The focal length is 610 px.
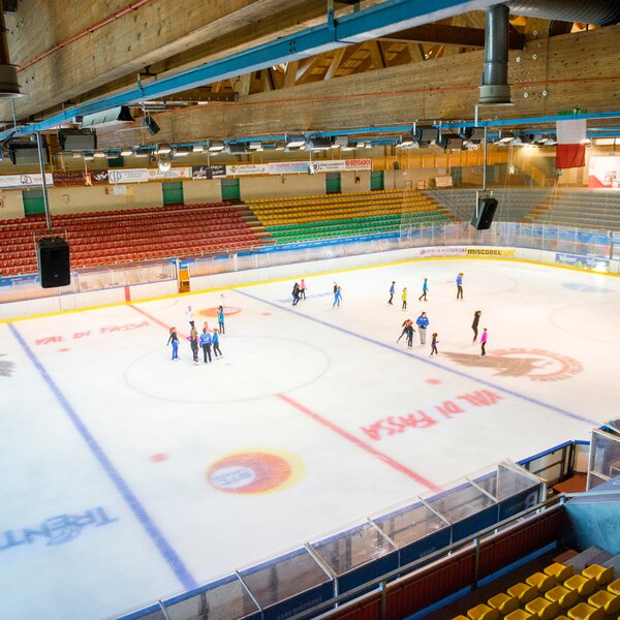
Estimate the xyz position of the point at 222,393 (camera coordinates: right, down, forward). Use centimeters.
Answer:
(-203, 193, 1412)

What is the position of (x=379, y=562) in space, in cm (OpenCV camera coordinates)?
(74, 268, 645)

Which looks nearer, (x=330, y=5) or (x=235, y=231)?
(x=330, y=5)

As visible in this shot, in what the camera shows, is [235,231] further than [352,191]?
No

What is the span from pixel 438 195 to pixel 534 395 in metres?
26.9

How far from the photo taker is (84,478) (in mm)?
10422

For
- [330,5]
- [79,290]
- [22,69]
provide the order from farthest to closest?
[79,290], [22,69], [330,5]

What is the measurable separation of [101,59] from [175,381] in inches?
377

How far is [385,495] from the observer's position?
969cm

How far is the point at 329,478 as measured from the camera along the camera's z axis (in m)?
10.2

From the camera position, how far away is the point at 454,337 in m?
18.1

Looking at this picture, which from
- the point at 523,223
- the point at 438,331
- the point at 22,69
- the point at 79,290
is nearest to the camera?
the point at 22,69

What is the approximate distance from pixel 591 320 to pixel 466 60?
41.2ft

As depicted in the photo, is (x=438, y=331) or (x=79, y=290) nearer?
(x=438, y=331)

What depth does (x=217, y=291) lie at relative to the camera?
83.5ft

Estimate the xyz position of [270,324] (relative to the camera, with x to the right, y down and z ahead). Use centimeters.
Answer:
(-131, 49, 1994)

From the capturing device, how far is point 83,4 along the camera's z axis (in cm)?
671

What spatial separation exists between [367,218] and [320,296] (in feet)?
43.0

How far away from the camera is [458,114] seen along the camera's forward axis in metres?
10.0

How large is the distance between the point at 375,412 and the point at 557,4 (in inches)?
345

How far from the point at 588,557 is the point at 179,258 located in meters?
21.4

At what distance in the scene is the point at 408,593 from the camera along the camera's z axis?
626 centimetres

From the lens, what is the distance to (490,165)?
43719 millimetres
